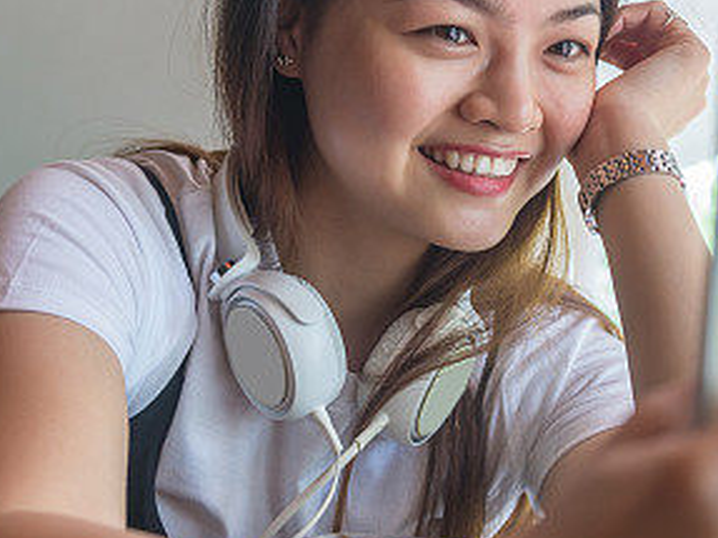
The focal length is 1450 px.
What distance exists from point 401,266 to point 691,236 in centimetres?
25

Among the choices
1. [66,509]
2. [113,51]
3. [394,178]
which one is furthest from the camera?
[113,51]

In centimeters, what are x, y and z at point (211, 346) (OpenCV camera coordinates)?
(-10, 5, 103)

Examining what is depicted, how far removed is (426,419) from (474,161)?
189 mm

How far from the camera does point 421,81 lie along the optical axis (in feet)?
3.29

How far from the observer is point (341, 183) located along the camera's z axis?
1.13m

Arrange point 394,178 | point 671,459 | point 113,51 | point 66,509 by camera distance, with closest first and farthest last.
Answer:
1. point 671,459
2. point 66,509
3. point 394,178
4. point 113,51

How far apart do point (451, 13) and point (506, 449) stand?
13.6 inches

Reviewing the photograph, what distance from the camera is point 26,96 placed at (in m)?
1.66

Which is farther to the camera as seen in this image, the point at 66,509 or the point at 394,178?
the point at 394,178

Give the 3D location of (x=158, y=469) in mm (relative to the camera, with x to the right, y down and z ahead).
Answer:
(-139, 140, 1032)

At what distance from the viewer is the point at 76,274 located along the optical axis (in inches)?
32.8

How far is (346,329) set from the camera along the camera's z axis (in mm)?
1141

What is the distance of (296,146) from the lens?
3.88 ft

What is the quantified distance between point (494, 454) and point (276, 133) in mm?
309

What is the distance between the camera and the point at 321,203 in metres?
1.15

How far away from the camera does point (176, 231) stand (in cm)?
102

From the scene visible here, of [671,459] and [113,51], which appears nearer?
[671,459]

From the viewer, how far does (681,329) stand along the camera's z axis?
37.6 inches

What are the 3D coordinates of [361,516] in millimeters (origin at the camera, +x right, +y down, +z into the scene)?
(3, 182, 1073)

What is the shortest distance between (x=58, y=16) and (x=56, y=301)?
944mm

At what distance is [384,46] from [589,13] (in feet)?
0.53

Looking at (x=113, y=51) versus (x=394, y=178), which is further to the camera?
(x=113, y=51)
